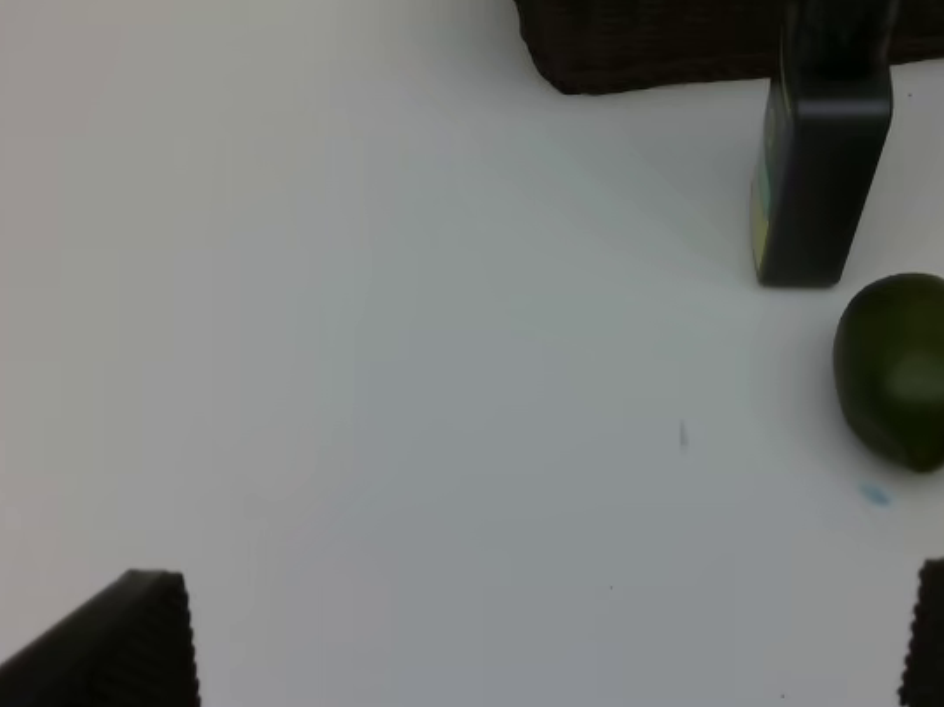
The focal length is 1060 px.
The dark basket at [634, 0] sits 38 centimeters from the gripper's fingertips.
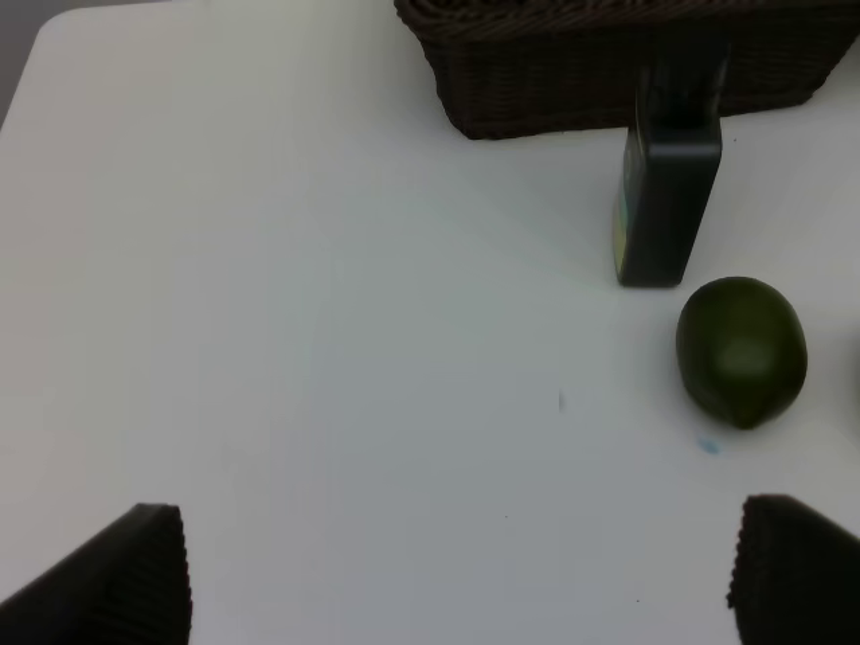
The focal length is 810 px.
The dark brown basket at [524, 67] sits 38 centimeters from the gripper's fingertips.
